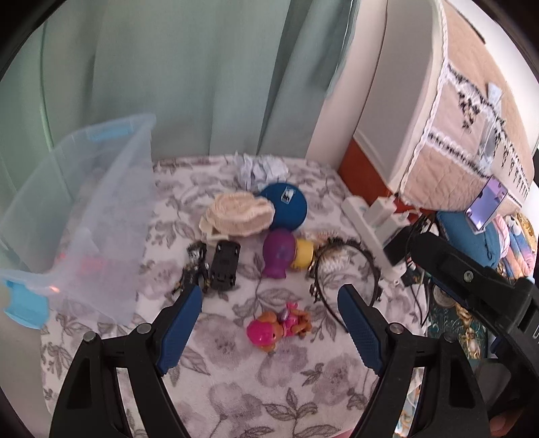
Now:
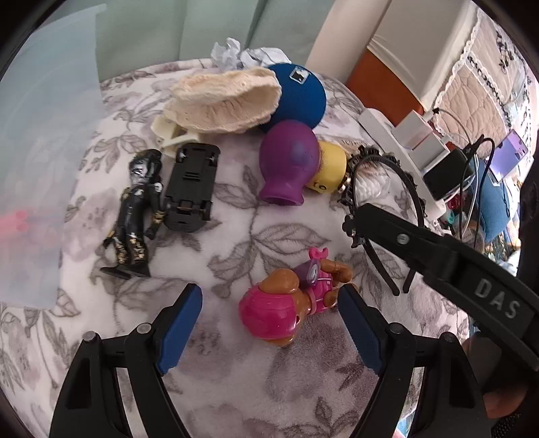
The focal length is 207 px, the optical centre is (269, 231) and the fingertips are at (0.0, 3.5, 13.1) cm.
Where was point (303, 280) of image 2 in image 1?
[279, 317]
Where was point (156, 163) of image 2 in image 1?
[204, 250]
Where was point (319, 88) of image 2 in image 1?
[301, 201]
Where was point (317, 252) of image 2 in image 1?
[291, 304]
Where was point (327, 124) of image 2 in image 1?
[314, 216]
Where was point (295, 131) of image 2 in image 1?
[282, 236]
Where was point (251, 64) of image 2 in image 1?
[260, 176]
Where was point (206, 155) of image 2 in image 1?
[232, 249]
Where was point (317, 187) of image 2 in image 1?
[295, 268]
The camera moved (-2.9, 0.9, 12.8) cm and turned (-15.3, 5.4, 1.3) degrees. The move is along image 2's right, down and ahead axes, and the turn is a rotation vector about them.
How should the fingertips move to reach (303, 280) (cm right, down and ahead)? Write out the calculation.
Same point in image 1: (279, 317)
Lens distortion: small
Without the rotation = (279, 317) rotated by (15.3, -5.4, -1.3) degrees = (261, 257)
Parallax in x = 261 − 303 = -42 px
Pixels from centre = 261 − 269 = -8 px
Depth = (focal length × move right − pixels from centre × move ahead) / parallax = (207 × (-2.9) − (-8) × 12.8) / (-42) = (-600.3 − (-102.4)) / (-42) = -497.9 / (-42) = 11.9 cm
Right of the camera = (x − centre x) × depth / focal length = (303 − 269) × 11.9 / 207 = 2.0 cm
Down from the camera = (y − centre y) × depth / focal length = (280 − 231) × 11.9 / 207 = 2.8 cm
Offset = (right, down, depth) − fingertips = (2.0, 2.8, 11.9) − (0.0, 3.5, 13.1) = (2.0, -0.7, -1.2) cm
Between the fingers? maybe
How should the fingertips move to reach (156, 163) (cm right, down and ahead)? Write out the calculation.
Same point in image 1: (204, 250)
Lens distortion: too large to triangulate
Estimated depth ≈ 13.4 cm
Right of the camera ≈ -8.6 cm
Down from the camera ≈ -5.2 cm
Offset = (right, down, depth) − fingertips = (-8.6, -5.2, 13.4) − (0.0, 3.5, 13.1) = (-8.6, -8.7, 0.3) cm
Between the fingers? no
